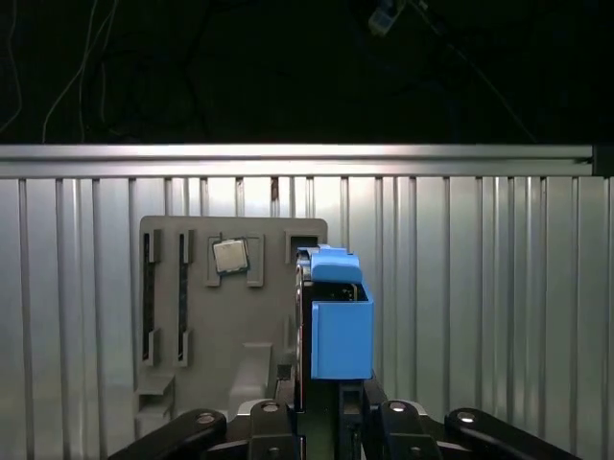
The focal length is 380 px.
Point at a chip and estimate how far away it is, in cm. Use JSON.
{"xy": [228, 255], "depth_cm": 41.1}
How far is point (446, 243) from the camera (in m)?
0.444
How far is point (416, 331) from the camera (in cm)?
44.3
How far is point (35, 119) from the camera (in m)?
1.202
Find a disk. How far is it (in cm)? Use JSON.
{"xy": [341, 327], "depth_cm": 11.6}
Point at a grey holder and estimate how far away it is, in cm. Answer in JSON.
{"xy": [216, 327], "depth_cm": 42.5}
